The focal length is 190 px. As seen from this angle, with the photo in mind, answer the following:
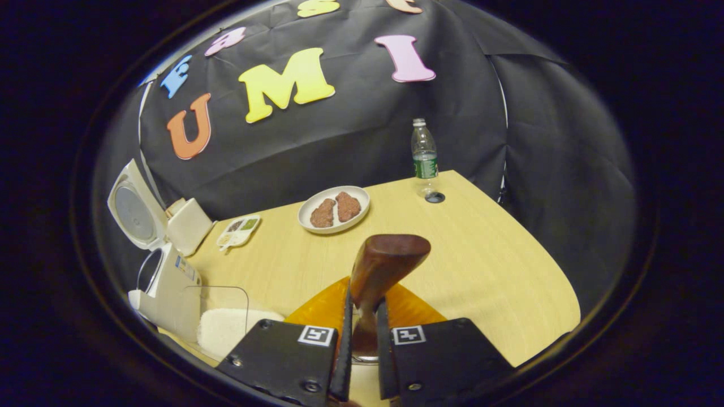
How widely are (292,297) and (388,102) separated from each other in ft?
2.218

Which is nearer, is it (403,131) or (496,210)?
(496,210)

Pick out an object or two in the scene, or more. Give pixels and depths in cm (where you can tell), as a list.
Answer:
- cooker (167, 282)
- white box (189, 226)
- small sectioned tray (238, 230): 48.0 cm
- orange mat (334, 305): 9.8 cm
- water bottle (424, 155)
- dark wooden spoon (387, 260): 7.2 cm

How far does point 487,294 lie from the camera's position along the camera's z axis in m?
0.188

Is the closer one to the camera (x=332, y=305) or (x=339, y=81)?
(x=332, y=305)

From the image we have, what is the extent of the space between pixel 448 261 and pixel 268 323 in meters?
0.281

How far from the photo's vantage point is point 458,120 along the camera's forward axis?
0.557 metres

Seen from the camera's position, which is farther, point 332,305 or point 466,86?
point 466,86

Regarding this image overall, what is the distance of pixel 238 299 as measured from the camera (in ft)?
0.844

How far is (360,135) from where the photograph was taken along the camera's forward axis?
22.60 inches

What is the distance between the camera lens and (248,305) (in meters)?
0.245

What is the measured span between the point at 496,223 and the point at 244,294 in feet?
1.808

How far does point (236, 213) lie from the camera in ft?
2.147

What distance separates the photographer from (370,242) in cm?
7.6

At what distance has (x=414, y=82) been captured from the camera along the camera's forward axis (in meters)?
0.482

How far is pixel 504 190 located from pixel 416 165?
666 millimetres

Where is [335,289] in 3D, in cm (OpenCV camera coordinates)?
(-2.0, 6.9, 12.0)

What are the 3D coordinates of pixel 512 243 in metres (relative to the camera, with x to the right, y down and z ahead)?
(0.281, 0.077, 0.246)
